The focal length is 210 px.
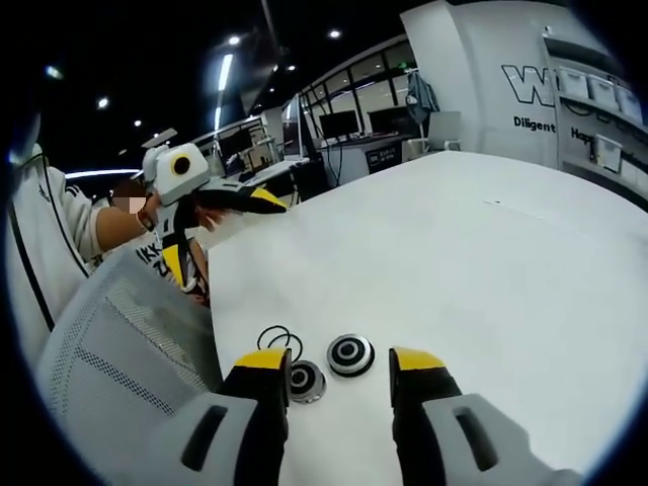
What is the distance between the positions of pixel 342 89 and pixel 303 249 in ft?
14.702

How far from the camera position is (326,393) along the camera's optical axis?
0.165 metres

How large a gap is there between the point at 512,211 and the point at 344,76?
445.9cm

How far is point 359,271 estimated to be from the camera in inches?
12.08

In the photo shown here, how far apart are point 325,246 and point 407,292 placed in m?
0.188

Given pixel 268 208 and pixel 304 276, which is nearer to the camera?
pixel 268 208

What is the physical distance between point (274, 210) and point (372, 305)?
0.161 m

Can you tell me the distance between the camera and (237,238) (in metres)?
0.557

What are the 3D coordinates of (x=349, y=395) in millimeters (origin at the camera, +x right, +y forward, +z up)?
(15, 159, -131)

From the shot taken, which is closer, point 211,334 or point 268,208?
point 268,208

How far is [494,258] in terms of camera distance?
9.64 inches

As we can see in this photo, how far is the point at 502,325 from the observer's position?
0.162 m

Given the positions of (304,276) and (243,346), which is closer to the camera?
(243,346)

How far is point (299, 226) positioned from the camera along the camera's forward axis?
1.655 feet

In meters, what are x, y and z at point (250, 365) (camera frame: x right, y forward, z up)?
(-0.039, 0.085, -0.054)

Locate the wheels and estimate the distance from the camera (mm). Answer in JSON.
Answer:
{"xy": [350, 355], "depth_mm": 175}

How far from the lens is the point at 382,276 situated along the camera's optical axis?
28.5cm

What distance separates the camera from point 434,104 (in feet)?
5.726
